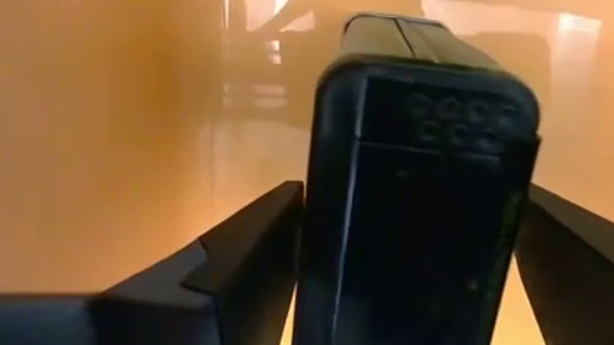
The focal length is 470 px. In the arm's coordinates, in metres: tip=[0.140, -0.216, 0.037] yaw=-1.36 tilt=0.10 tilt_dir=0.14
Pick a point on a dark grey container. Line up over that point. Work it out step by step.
Dark grey container: at (414, 216)
Going straight down, the gripper lands at: (407, 197)
Gap right in the image ≈ -0.002 m
Gap up in the image ≈ 0.009 m, ignoring height (the point only appears below the landing spot because of the viewpoint)
Image right, in the arm's axes = (cos(yaw), sin(yaw)) = (cos(-1.36), sin(-1.36)) = (0.209, -0.978)
Image up, in the arm's axes = (-sin(yaw), cos(yaw)) = (0.978, 0.209)
Move = gap right × image right + gap up × image up = -0.002 × (0.209, -0.978) + 0.009 × (0.978, 0.209) = (0.008, 0.004) m
New position = tip + move = (0.140, -0.216) + (0.008, 0.004) = (0.148, -0.212) m
Distance to move = √(0.008² + 0.004²) = 0.009 m
Lined up already (within 0.02 m)? 0.009 < 0.02, so yes
